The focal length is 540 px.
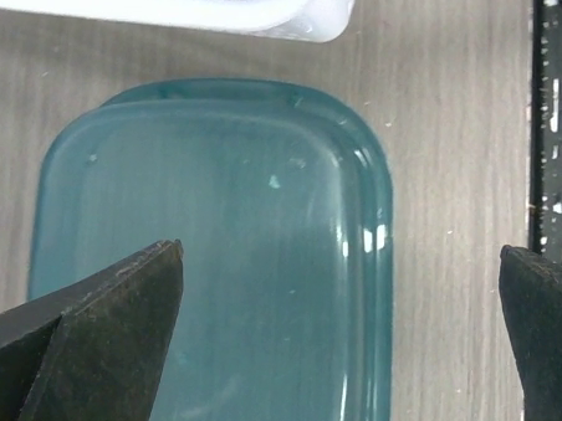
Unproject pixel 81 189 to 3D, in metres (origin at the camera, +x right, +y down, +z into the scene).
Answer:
(-0.119, -0.013, 0.341)

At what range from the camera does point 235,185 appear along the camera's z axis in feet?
1.073

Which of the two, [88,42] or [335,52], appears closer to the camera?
[335,52]

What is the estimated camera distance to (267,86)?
1.330ft

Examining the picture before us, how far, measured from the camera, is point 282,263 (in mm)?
320

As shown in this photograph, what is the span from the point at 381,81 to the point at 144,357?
32.3 centimetres

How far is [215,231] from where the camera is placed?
12.87 inches

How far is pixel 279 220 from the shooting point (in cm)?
32.2

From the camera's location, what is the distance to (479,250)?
1.261 feet

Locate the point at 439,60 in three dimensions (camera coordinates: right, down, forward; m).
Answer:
(0.122, -0.116, 0.396)

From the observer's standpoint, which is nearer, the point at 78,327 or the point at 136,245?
the point at 78,327

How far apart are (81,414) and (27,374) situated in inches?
0.77

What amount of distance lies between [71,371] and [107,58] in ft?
1.254

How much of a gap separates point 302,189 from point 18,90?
263 millimetres

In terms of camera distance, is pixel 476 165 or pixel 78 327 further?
pixel 476 165

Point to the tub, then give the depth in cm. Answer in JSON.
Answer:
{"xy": [231, 261], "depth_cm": 32.4}

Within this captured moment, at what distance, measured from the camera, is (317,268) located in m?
0.318

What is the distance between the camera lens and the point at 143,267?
128 millimetres
